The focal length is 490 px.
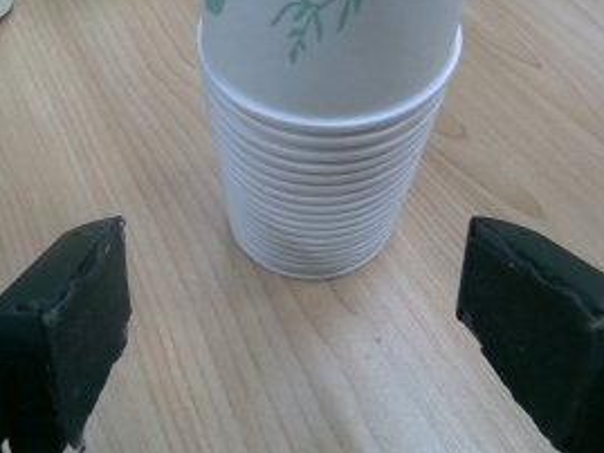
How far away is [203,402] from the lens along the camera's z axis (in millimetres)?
176

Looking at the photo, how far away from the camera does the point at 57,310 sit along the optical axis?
0.06m

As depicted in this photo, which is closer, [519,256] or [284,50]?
[519,256]

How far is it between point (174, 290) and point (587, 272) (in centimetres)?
15.3

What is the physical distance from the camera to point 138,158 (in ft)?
0.75

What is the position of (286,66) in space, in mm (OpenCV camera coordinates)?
(-4, -35, 108)

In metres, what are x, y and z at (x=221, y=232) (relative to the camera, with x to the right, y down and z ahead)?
(-0.035, 0.002, 0.210)

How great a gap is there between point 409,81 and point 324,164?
30mm

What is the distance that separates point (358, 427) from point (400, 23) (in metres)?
0.13

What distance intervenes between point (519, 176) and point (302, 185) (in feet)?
0.43

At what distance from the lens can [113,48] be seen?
264mm

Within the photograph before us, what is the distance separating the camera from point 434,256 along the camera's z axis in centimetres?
20.8

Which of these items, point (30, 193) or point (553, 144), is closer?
point (30, 193)

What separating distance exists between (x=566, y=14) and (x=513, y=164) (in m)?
0.12

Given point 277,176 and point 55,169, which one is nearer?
point 277,176

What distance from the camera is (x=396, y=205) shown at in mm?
178

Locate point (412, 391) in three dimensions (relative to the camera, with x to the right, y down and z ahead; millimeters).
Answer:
(39, 60, 181)

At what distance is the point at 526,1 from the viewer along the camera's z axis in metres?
0.29

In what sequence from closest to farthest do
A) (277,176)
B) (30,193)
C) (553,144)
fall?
1. (277,176)
2. (30,193)
3. (553,144)

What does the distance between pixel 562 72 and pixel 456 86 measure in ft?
0.18

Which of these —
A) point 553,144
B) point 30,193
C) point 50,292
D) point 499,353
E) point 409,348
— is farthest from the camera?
point 553,144

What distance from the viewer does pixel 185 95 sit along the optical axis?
24.9 centimetres

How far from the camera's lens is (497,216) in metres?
0.22
